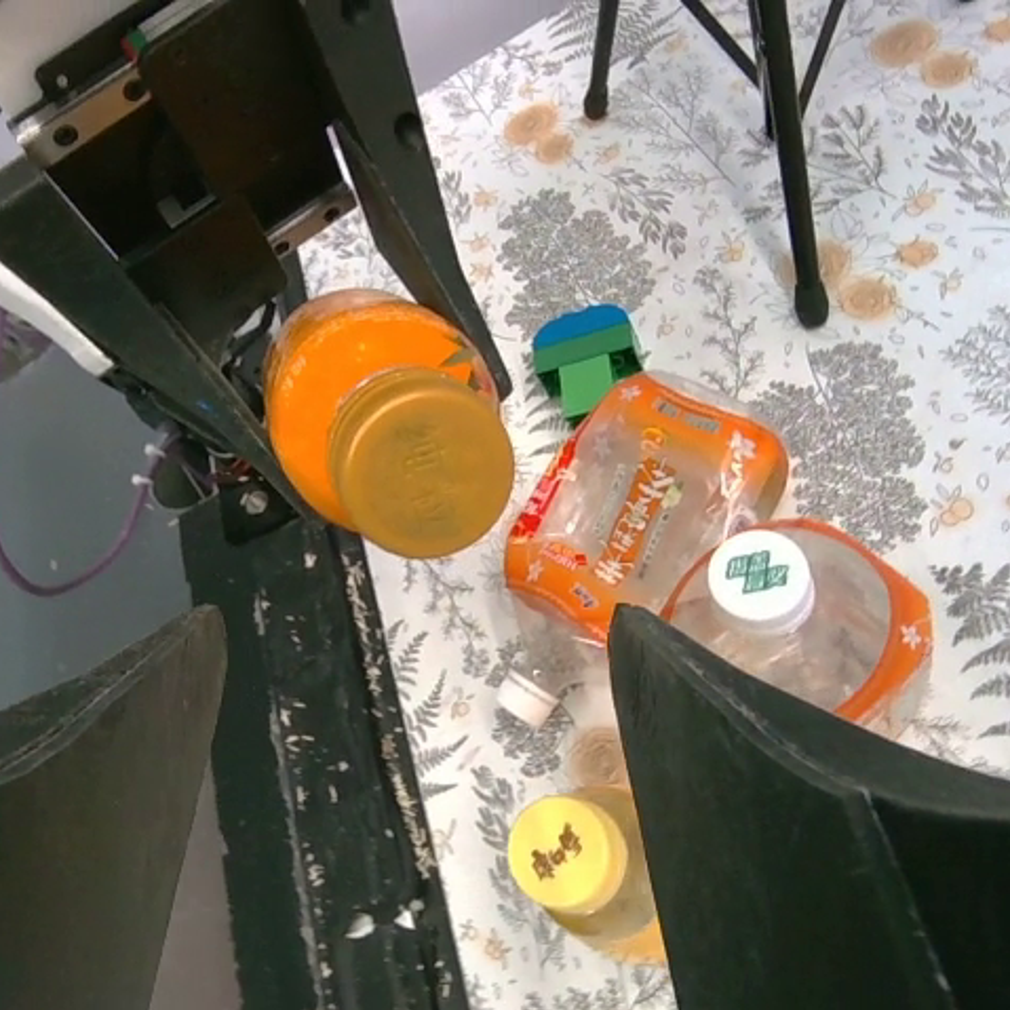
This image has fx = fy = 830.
For the orange bottle at (389, 437) versus the white cap at (758, 578), the deeper object is the white cap.
The width of the white cap at (758, 578) is 0.030 meters.
The distance from the camera to the yellow bottle at (576, 844) is 0.223 meters.
